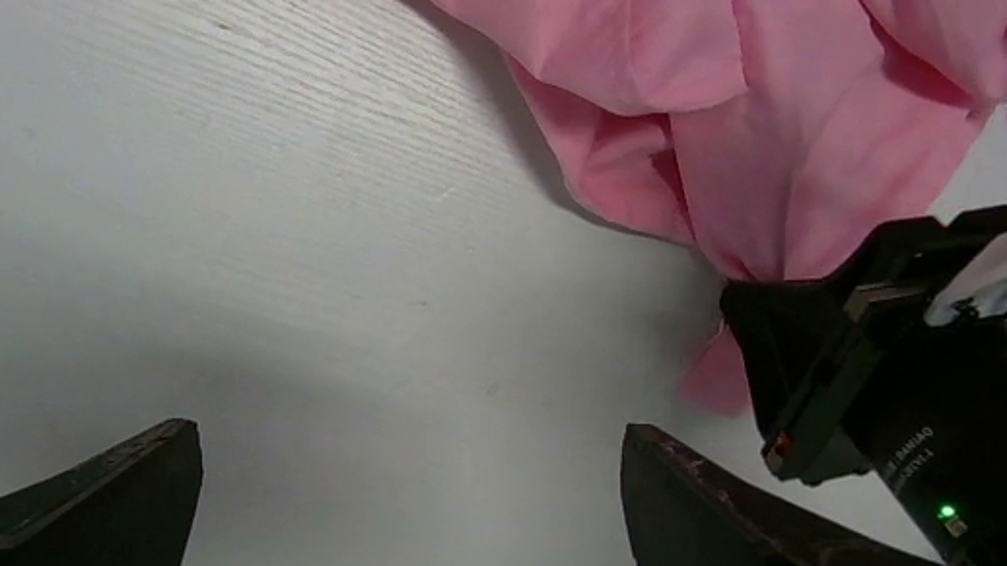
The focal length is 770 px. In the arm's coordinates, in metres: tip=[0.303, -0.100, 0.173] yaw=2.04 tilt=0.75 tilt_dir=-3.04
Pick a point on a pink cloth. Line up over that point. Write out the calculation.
Pink cloth: pixel (763, 65)
Going straight down, the gripper lands at: (301, 323)
Gap right in the image ≈ 0.168 m
Gap up in the image ≈ 0.094 m
Image right, in the arm's axes = (cos(yaw), sin(yaw)) = (cos(2.04), sin(2.04)) = (-0.452, 0.892)
Image up, in the arm's axes = (-sin(yaw), cos(yaw)) = (-0.892, -0.452)
Move = gap right · image right + gap up · image up = 0.168 · (-0.452, 0.892) + 0.094 · (-0.892, -0.452) = (-0.160, 0.107) m
Goal = tip + move = (0.303, -0.100) + (-0.160, 0.107) = (0.143, 0.007) m
Distance to move = √((-0.160)² + 0.107²) = 0.192 m
Lined up before the move (within 0.02 m)? 0.192 ≥ 0.02, so no
